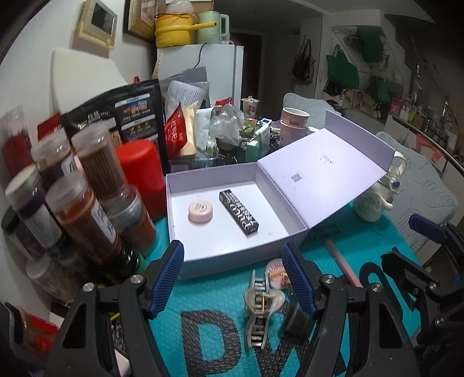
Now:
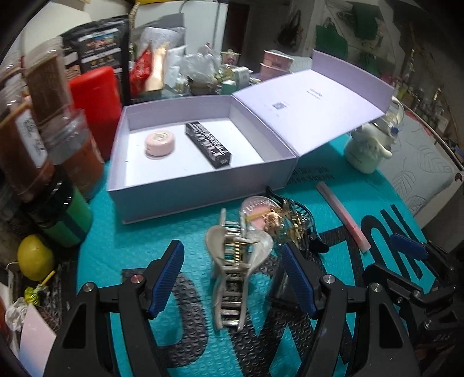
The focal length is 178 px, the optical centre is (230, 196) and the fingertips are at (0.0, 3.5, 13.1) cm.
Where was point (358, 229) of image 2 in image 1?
[356, 278]
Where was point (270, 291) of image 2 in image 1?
[283, 324]
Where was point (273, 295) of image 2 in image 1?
[285, 326]
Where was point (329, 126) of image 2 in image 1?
[336, 194]
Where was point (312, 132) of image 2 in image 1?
[321, 205]
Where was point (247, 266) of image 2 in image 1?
[268, 311]
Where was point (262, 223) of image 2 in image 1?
[280, 279]
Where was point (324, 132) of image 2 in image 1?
[331, 202]
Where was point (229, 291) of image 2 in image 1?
[256, 324]
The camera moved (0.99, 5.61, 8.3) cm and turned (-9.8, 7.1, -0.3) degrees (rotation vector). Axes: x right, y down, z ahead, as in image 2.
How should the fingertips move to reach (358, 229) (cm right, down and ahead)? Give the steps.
In image 1: (356, 278)
Lens distortion: too large to triangulate
Estimated depth ≈ 20.6 cm
Right of the camera ≈ 18.5 cm
Down from the camera ≈ 4.8 cm
From the fingertips = (right, down, depth) − fingertips = (18.5, 4.8, 20.6) − (0.0, 3.5, 13.1) = (18.5, 1.3, 7.5) cm
Between the fingers? no
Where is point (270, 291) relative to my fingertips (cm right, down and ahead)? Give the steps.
In image 1: (283, 324)
Lens distortion: too large to triangulate
Estimated depth ≈ 13.6 cm
Right of the camera ≈ 3.4 cm
Down from the camera ≈ 8.2 cm
From the fingertips = (right, down, depth) − fingertips = (3.4, 8.2, 13.6) − (0.0, 3.5, 13.1) = (3.4, 4.7, 0.5) cm
Between the fingers? no
